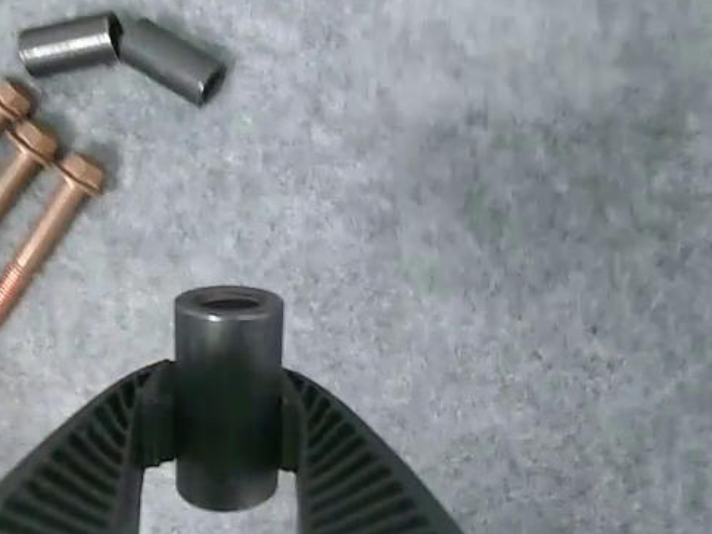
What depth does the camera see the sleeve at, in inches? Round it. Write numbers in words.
Four inches.
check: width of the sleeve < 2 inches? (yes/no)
Yes.
